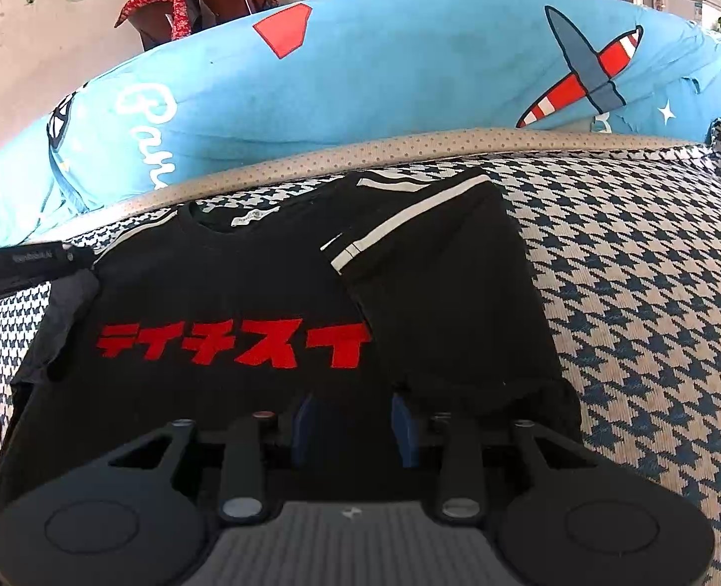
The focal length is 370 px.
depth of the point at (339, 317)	0.22 m
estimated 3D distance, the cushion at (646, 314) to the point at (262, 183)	0.35 m
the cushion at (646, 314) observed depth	0.18 m
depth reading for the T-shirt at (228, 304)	0.24 m
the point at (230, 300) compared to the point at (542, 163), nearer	the point at (230, 300)
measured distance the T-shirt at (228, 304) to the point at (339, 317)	0.08 m
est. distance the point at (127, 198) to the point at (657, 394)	0.54 m
